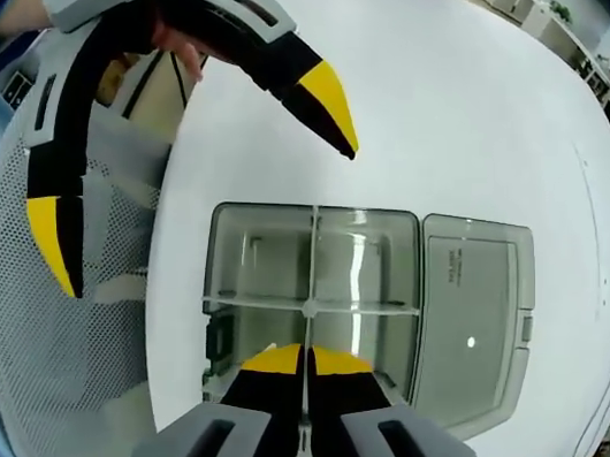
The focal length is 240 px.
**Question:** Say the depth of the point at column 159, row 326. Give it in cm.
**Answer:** 16.0 cm or so.

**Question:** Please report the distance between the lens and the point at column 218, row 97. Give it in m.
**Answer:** About 0.210 m.

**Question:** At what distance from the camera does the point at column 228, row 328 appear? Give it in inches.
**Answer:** Around 5.7 in.

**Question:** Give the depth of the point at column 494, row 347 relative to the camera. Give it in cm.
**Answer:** Close to 12.3 cm.

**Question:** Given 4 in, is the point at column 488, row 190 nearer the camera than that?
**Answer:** Nope

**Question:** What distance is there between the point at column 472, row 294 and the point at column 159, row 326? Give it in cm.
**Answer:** Roughly 23.5 cm.

